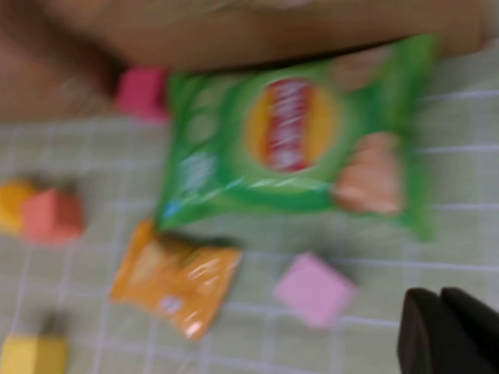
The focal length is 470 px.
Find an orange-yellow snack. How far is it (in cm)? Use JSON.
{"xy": [179, 280], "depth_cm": 35.6}
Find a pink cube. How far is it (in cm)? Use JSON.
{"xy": [314, 290], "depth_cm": 30.5}
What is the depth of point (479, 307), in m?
0.103
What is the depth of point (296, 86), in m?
0.327
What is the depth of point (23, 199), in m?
0.435
